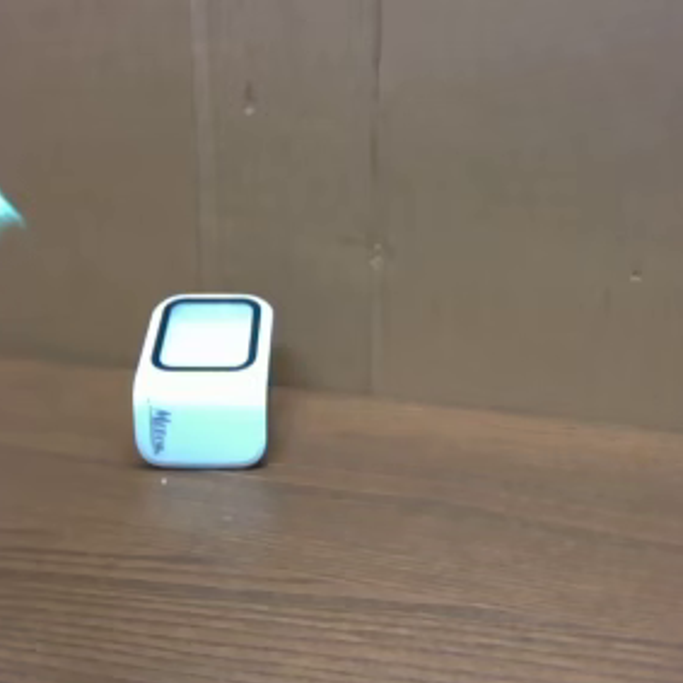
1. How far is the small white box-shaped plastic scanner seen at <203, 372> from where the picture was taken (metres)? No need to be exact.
0.52 metres from the camera.
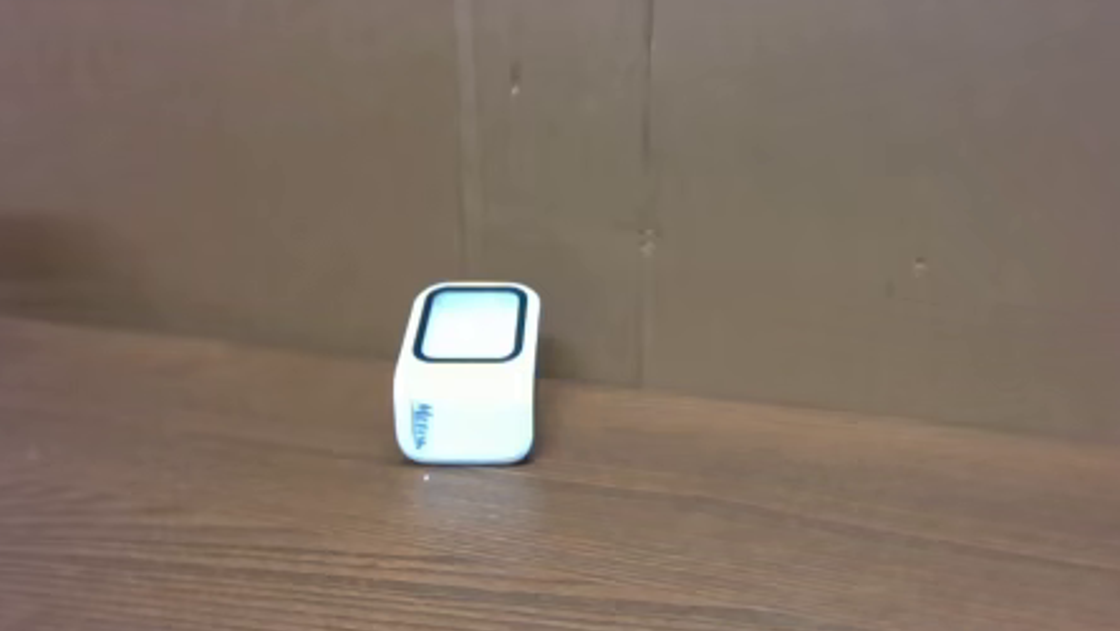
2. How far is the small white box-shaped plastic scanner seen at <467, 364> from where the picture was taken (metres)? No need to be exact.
0.52 metres from the camera.
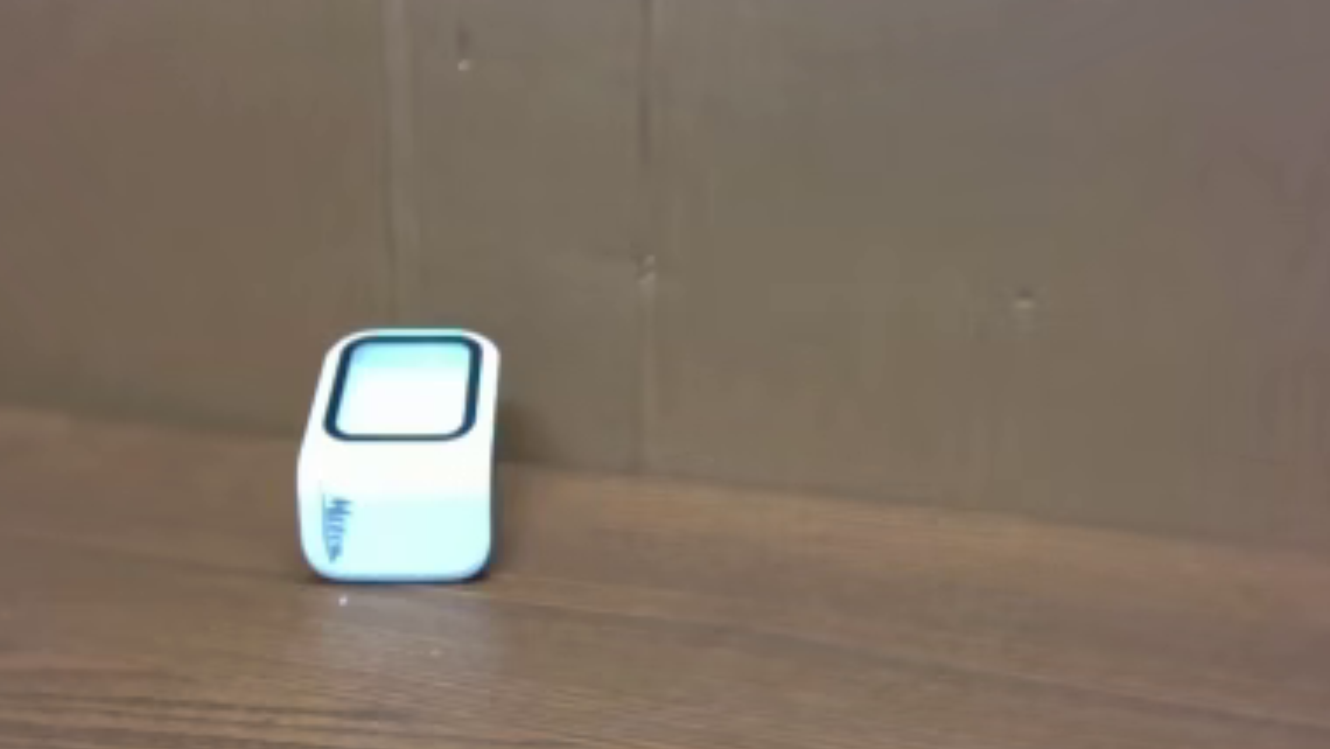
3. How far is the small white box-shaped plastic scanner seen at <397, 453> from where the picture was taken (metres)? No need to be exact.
0.52 metres from the camera.
